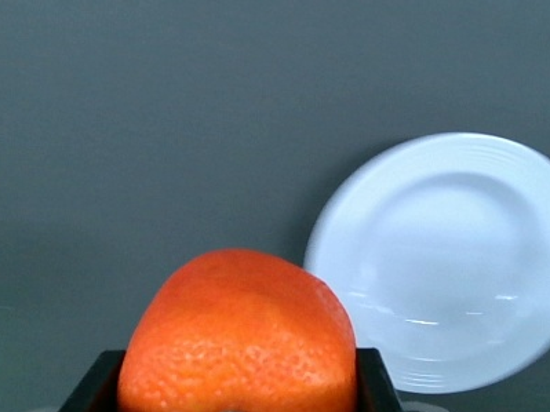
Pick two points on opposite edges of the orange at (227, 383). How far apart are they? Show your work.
Actual size ≈ 6.1 cm
Endpoints: (119, 383), (354, 383)
Size in the image = 354 − 119 = 235 px
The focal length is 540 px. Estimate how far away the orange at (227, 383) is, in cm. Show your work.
Distance = focal length × actual size ÷ size in the image = 540 × 6.1 ÷ 235 = 14.0 cm
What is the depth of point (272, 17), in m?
0.382
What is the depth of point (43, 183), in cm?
40.9
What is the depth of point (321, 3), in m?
0.381
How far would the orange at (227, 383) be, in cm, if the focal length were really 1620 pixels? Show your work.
Distance = focal length × actual size ÷ size in the image = 1620 × 6.1 ÷ 235 = 42.1 cm
